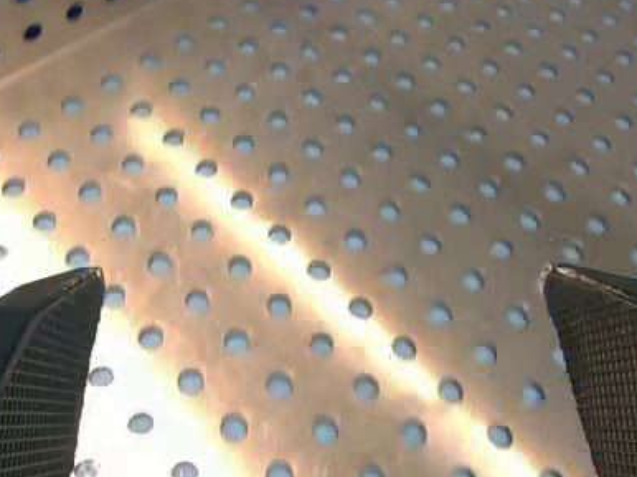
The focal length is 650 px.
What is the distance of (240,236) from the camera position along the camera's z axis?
0.19 metres

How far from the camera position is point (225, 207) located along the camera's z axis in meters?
0.19

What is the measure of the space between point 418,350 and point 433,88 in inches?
3.99

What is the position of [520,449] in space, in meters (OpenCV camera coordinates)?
(0.051, 0.053, 0.173)

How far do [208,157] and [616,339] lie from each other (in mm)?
139

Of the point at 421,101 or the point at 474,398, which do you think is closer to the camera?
the point at 474,398

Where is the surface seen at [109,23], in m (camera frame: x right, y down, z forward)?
(-0.072, -0.075, 0.218)

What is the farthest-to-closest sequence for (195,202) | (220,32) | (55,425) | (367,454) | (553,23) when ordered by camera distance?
(553,23) → (220,32) → (195,202) → (367,454) → (55,425)

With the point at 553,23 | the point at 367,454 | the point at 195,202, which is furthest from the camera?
the point at 553,23

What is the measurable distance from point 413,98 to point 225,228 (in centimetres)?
8.7

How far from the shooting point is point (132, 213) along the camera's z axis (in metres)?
0.18

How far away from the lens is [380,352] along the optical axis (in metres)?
0.18

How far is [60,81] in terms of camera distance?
0.665ft

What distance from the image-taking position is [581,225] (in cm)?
21.8

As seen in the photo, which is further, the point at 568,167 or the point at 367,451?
the point at 568,167

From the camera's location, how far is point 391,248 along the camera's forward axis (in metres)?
0.20

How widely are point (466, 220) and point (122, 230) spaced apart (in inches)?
4.19

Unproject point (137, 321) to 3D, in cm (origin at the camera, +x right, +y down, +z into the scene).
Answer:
(-4.8, 2.2, 17.0)

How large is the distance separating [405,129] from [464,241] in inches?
1.78

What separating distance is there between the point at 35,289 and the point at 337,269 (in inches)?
4.52

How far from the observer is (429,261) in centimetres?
19.8

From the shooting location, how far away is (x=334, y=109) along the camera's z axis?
22.1cm

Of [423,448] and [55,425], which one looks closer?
[55,425]
